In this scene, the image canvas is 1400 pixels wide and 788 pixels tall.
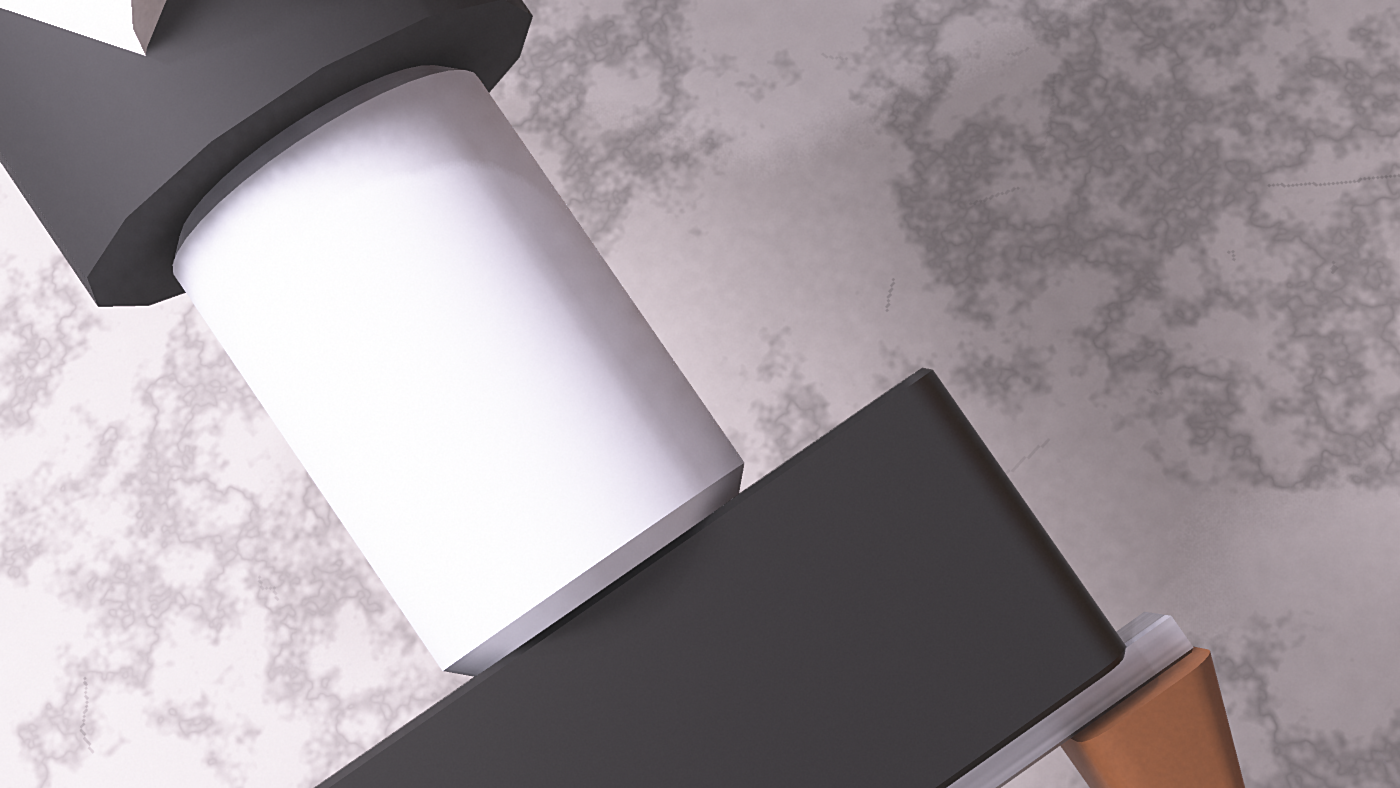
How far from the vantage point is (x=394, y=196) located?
9.58 inches

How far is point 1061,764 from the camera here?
384mm

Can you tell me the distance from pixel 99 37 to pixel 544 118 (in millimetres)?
216

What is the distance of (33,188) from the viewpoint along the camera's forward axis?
0.250 m

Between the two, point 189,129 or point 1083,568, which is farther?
point 1083,568

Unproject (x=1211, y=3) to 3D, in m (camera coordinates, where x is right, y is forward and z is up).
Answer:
(0.111, 0.428, 0.085)

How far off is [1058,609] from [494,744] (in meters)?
0.072

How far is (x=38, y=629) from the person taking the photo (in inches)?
16.87

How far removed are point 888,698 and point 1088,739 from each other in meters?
0.027

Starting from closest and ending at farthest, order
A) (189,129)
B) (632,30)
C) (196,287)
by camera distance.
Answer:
(189,129)
(196,287)
(632,30)

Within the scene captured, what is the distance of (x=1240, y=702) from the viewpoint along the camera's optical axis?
382 millimetres

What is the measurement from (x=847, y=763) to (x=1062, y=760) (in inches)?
5.90

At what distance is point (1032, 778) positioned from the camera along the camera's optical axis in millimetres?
384

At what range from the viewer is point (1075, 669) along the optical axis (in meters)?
0.247

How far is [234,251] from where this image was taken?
0.246 metres

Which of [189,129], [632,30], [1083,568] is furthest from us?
[632,30]

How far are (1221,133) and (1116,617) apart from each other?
0.107 metres

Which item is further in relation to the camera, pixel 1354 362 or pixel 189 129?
pixel 1354 362

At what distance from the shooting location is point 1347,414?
0.395m

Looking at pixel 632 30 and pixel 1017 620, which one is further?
pixel 632 30

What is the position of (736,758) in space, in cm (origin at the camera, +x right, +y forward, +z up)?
(0.5, 24.6, -4.5)

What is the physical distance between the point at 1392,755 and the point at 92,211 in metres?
0.261

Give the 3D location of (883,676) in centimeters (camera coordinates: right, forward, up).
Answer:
(2.3, 24.7, -3.5)
